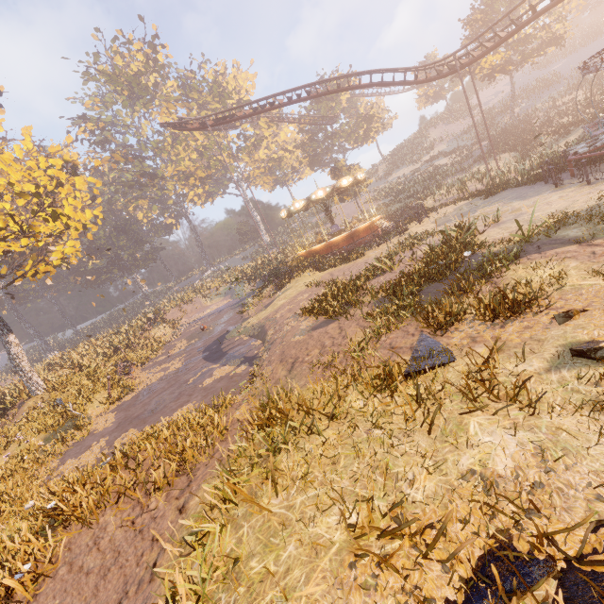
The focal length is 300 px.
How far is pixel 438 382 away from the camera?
3977mm

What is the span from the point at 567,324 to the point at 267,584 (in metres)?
4.85

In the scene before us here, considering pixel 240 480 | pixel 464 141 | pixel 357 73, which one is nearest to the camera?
pixel 240 480

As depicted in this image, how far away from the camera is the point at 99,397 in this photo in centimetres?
1404

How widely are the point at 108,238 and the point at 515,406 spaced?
66.7 meters

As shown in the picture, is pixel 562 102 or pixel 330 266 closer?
pixel 330 266

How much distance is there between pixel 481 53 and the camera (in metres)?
21.3

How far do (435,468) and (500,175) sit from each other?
25456 millimetres

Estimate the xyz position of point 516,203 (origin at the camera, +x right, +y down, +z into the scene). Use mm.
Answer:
(9709, -4460, 13656)

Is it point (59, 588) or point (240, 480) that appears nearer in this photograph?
point (240, 480)

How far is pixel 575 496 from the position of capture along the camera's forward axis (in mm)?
2482

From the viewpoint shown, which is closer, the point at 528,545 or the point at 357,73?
the point at 528,545

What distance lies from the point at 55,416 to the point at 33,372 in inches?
227

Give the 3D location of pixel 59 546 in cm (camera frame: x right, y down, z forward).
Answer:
(-364, 369, 455)

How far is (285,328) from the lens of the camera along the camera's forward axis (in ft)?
35.2

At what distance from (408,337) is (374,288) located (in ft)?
11.9

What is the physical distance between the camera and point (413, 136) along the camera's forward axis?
6544 centimetres

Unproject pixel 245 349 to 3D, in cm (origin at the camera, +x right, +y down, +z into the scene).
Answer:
(-229, 195, 1233)

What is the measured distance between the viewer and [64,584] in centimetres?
399

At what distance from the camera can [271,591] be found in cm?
216

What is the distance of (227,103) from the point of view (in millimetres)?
56688

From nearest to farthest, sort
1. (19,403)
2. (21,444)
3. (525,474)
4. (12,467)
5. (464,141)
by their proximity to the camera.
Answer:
(525,474) → (12,467) → (21,444) → (19,403) → (464,141)

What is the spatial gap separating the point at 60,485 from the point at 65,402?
407 inches
